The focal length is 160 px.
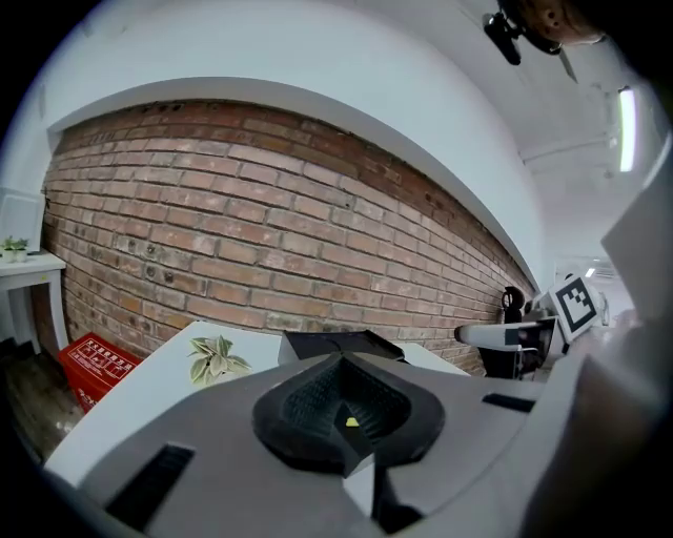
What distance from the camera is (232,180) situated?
1.215 feet

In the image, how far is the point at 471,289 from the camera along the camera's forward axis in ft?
2.44

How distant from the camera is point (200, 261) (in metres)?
0.36

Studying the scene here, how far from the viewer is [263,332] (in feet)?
1.38

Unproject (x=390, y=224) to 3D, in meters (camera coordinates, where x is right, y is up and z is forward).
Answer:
(0.187, 0.164, 0.538)

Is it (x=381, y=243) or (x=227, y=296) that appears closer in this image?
(x=227, y=296)

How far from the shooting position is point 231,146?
0.36 meters

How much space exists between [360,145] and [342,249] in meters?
0.39

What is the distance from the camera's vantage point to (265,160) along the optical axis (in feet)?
1.29

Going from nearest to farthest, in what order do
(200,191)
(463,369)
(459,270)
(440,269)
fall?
1. (200,191)
2. (440,269)
3. (459,270)
4. (463,369)

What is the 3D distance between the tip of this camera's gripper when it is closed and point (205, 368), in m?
0.21

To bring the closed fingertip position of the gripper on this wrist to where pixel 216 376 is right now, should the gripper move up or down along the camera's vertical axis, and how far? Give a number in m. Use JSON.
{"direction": "down", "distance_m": 0.088}

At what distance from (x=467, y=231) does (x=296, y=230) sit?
2.835 feet

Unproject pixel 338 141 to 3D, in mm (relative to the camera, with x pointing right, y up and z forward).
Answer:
(0, 446, 458)

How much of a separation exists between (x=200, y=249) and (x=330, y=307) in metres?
0.42

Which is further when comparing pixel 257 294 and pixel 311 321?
pixel 311 321

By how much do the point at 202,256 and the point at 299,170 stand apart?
0.38 meters

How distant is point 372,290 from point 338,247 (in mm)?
189

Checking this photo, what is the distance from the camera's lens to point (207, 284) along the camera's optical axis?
36.7cm

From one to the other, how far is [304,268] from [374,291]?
250 millimetres

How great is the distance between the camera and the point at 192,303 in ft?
1.16

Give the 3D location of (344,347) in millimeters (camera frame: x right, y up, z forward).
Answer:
(14, -168, 324)

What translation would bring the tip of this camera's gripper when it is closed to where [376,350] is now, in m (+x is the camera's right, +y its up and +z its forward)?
(0.082, -0.132, 0.228)

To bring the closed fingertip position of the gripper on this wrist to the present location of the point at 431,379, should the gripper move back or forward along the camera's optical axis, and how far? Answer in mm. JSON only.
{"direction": "back", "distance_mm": 53}

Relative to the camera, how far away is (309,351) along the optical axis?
274 mm

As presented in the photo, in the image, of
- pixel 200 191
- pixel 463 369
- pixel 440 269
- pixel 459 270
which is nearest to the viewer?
pixel 200 191

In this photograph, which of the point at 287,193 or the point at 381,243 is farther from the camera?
the point at 381,243
